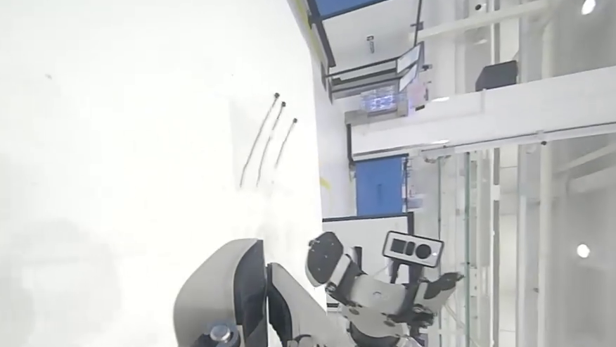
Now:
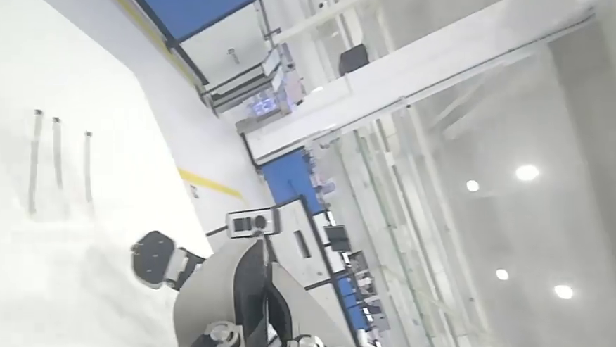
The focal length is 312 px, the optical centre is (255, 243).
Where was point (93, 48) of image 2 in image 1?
[288, 29]
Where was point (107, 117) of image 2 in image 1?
[285, 100]
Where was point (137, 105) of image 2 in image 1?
[301, 89]
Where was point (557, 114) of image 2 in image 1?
out of view
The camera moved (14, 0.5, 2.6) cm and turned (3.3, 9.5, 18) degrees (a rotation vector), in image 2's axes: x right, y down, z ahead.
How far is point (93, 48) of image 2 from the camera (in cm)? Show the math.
In image 1: (288, 29)
Lens distortion: small
With the camera's turn undone = (288, 29) rotated by (-3.3, -9.5, -18) degrees = (173, 60)
Disparity in x = 173 - 93 = 80 px
Pixels from centre = 173 - 255 = -82 px
Depth = (focal length × move right - pixels from centre × move ahead) / disparity = (312 × 14 - (-82) × 2.6) / 80 = (4368 - (-213.2)) / 80 = 4581.2 / 80 = 57.3 cm
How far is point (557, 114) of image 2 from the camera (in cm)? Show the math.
In image 1: out of view, so can't triangulate
Estimated depth ≈ 252.5 cm
